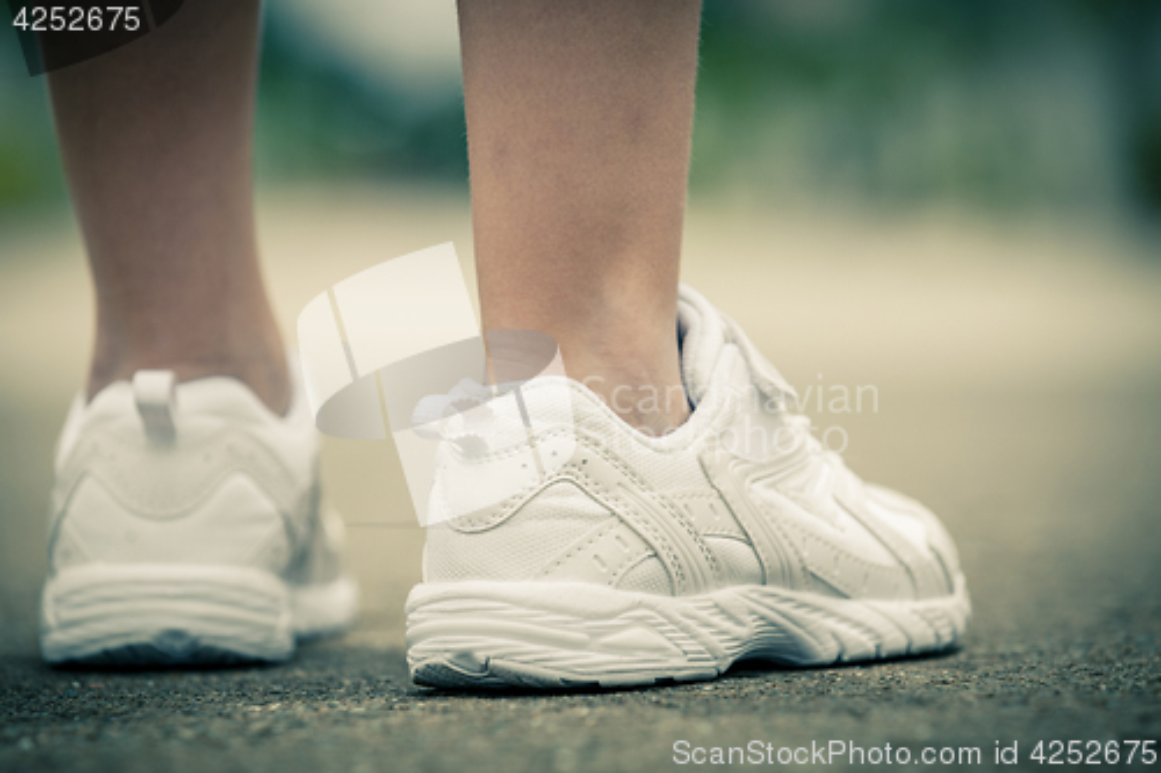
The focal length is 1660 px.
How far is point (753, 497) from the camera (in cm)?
55.5
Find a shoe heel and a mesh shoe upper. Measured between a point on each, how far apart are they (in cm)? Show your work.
Shoe heel: pixel (166, 616), depth ≈ 58.6 cm
Mesh shoe upper: pixel (681, 495), depth ≈ 53.7 cm
Gap across the image ≈ 18.5 cm
Depth gap = 58.6 − 53.7 = 4.9 cm
Total distance = √(gap across the image² + depth gap²) = √(18.5² + 4.9²) = 19.1 cm
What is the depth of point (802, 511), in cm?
57.1
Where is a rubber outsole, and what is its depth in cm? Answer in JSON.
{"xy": [653, 632], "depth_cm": 52.3}
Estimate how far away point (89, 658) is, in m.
0.58
